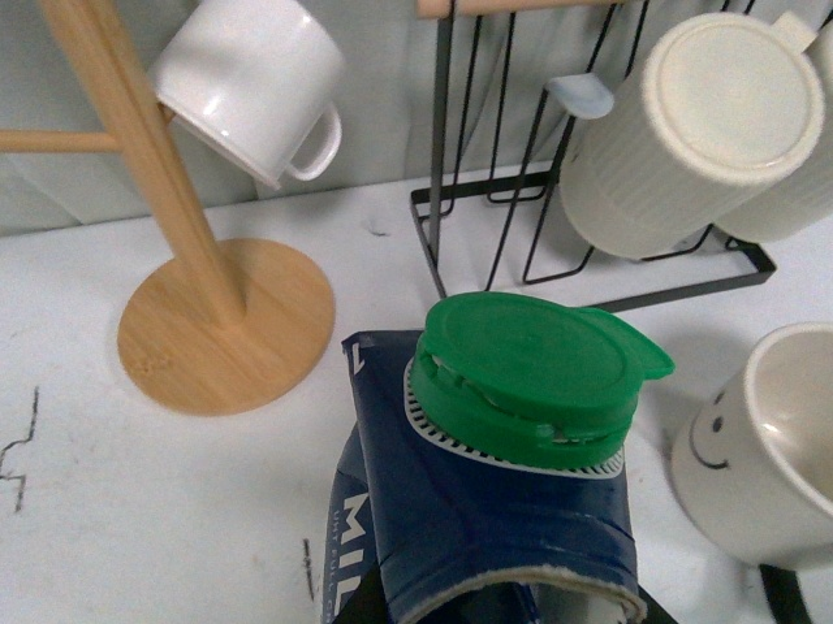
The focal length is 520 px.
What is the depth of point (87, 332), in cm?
31.7
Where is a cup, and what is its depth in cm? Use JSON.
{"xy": [250, 70], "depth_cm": 20.7}
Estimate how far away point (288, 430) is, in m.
0.283
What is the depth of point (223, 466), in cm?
27.1
